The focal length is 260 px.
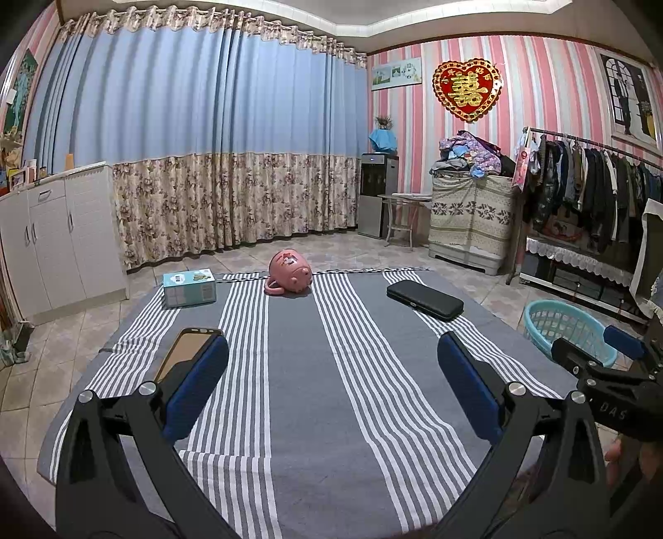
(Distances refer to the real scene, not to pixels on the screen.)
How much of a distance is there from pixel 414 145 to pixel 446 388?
9.941 feet

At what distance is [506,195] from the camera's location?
5.596 feet

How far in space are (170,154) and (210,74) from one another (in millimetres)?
869

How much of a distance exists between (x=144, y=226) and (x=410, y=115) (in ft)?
10.18

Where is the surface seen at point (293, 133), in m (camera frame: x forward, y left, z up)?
(2.515, 0.411, 1.419)

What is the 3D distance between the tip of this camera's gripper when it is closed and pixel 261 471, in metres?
0.16

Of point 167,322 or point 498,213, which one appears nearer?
point 167,322

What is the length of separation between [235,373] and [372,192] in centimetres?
296.8

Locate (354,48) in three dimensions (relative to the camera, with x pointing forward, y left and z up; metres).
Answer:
(2.575, -0.316, 2.949)

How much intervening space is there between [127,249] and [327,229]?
2268mm

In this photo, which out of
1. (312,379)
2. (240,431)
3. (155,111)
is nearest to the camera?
(240,431)

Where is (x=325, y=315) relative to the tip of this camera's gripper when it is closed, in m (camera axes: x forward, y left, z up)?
(0.312, 0.011, -0.055)

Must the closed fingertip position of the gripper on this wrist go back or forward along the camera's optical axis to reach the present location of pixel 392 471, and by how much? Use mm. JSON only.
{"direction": "forward", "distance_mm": 37}

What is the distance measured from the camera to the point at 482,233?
194.2cm

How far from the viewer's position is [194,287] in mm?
440

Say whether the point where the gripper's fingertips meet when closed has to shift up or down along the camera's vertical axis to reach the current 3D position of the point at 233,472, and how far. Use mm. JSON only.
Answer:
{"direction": "down", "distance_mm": 148}

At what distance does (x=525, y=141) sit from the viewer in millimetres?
1501

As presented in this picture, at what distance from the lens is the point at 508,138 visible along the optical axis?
1869 millimetres

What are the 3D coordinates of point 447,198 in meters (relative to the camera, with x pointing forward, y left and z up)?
(2.128, -1.066, 0.600)

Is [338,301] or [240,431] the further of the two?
[338,301]

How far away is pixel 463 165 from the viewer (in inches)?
75.57

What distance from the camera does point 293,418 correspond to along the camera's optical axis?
9.16 inches

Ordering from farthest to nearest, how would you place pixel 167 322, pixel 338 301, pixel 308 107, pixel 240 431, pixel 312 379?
pixel 308 107
pixel 338 301
pixel 167 322
pixel 312 379
pixel 240 431

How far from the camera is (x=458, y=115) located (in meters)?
2.20

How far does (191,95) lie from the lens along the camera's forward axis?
168.8 cm

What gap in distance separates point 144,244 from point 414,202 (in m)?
2.78

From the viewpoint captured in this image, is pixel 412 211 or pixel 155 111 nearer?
pixel 155 111
